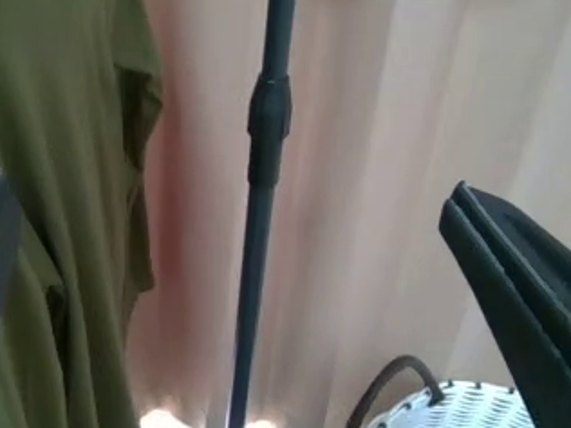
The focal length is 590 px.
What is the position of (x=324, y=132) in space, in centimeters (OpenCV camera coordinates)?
(4.6, -10.3, 76.6)

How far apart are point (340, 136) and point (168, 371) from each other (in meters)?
0.510

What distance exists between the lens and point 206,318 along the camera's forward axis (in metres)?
0.936

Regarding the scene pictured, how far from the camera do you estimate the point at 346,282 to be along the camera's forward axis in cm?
94.3

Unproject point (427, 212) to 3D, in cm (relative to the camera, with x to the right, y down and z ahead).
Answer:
(19.7, -0.2, 87.6)

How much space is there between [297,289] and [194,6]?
0.477 m

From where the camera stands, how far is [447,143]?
2.666 feet

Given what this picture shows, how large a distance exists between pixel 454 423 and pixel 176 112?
52.6 centimetres

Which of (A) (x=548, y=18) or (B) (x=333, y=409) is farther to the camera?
(B) (x=333, y=409)

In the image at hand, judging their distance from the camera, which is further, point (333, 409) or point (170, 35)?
point (333, 409)

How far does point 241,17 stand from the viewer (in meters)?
0.646

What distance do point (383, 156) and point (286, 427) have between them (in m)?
0.624

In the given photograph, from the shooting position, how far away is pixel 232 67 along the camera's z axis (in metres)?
0.680

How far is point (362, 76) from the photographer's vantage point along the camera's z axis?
2.386ft

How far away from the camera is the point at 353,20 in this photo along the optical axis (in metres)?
0.682

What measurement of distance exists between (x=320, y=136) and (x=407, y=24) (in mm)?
165

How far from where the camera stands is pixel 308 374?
107.3 cm

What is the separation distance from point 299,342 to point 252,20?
22.53 inches

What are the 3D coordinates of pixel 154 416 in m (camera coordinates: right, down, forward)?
(-0.244, 0.379, 1.060)

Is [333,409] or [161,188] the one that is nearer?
[161,188]

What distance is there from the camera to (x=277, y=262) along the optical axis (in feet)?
2.934
